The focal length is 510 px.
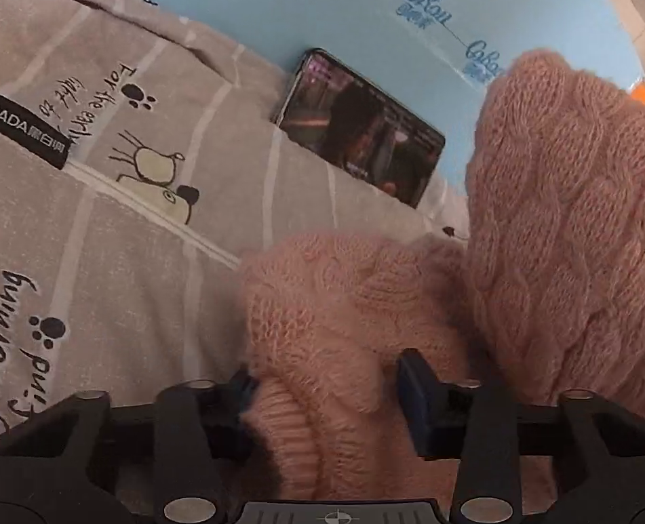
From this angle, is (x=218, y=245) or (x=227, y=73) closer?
(x=218, y=245)

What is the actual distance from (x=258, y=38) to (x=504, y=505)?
1.020 feet

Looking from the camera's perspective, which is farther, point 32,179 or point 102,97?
point 102,97

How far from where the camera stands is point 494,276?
0.509 feet

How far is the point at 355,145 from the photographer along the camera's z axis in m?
0.37

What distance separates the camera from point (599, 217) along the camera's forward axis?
5.09 inches

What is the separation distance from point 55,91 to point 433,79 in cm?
28.5

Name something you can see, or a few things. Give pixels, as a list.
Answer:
- pink cable-knit sweater [576,214]

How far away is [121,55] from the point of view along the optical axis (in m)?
0.23

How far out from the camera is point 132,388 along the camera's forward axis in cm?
13.7

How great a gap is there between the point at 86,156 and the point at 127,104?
61 millimetres

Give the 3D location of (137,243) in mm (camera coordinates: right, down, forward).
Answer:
(-66, -6, 172)

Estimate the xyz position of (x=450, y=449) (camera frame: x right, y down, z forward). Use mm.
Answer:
(26, 39, 98)

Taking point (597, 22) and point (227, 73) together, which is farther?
point (597, 22)

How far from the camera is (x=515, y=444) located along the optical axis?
78 millimetres

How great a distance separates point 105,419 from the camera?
85 millimetres

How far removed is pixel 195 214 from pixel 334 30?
0.19 metres

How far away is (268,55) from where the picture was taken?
12.49 inches
